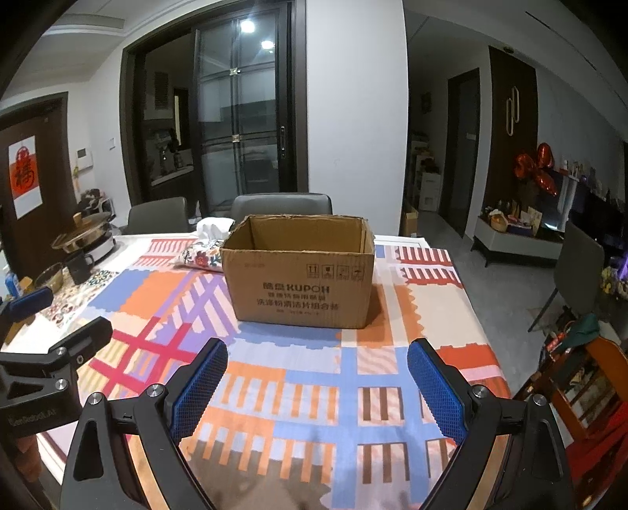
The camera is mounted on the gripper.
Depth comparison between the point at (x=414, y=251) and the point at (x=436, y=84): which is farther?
point at (x=436, y=84)
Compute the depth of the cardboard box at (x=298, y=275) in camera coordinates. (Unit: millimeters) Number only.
355
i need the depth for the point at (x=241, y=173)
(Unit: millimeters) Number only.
1559
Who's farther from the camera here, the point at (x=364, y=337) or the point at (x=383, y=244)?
point at (x=383, y=244)
